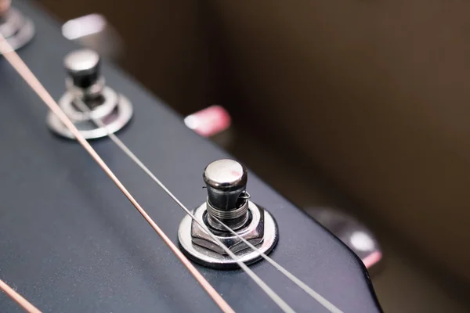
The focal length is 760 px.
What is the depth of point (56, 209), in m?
0.11
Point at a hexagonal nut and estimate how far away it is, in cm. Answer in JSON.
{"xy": [229, 237], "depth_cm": 10.0}
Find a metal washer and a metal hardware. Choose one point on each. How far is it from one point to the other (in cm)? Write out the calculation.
Metal washer: pixel (225, 258), depth: about 9.8 cm
Metal hardware: pixel (229, 214), depth: about 9.9 cm
Difference in the image plane: about 0.6 cm
Depth difference = 9.9 - 9.8 = 0.1 cm
Distance = sqrt(difference in the image plane^2 + depth difference^2) = sqrt(0.6^2 + 0.1^2) = 0.6 cm
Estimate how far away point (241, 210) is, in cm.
9.9
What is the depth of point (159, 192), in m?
0.11
